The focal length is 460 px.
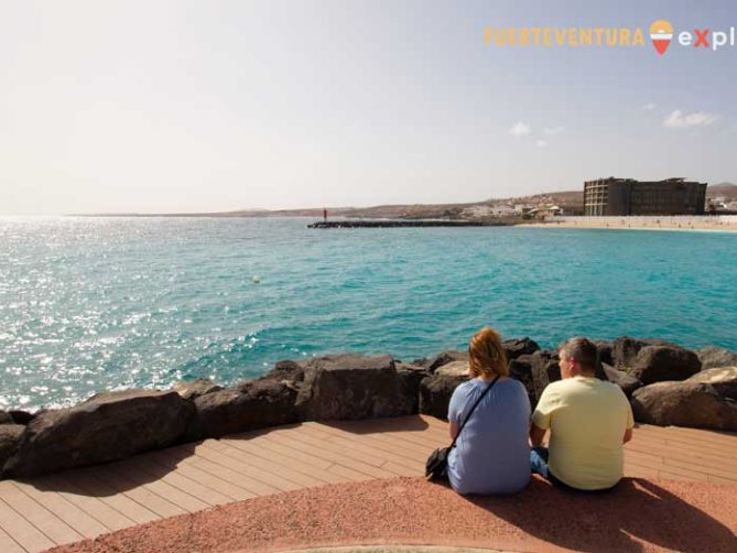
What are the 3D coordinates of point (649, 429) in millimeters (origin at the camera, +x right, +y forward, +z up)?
(3351, 5358, -1822)

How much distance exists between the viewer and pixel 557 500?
3513mm

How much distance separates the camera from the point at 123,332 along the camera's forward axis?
1739 cm

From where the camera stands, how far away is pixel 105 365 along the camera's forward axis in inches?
537

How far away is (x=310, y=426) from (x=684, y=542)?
3.78 m

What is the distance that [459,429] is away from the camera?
11.4 ft

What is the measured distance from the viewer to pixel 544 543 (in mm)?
3087

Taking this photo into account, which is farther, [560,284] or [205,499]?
[560,284]

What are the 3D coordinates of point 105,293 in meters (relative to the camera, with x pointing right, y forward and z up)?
(-14.23, 25.68, -0.94)

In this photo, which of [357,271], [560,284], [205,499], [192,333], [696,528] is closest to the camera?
[696,528]

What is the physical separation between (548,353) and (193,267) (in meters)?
35.0

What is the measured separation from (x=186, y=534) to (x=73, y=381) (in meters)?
11.1

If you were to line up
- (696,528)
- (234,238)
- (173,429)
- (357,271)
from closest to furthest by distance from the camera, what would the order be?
(696,528)
(173,429)
(357,271)
(234,238)

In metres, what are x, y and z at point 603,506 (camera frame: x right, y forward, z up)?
(1.80, 3.46, -1.76)

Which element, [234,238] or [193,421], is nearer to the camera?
[193,421]

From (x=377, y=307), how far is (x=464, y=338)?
5969mm

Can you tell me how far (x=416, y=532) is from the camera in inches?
127

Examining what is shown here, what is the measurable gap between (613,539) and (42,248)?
80.1 meters

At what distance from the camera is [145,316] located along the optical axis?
64.7 ft

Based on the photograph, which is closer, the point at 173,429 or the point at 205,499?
the point at 205,499

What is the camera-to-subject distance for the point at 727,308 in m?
19.5

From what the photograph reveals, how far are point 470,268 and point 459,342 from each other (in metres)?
21.1

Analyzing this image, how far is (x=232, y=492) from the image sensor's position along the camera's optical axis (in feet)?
13.4
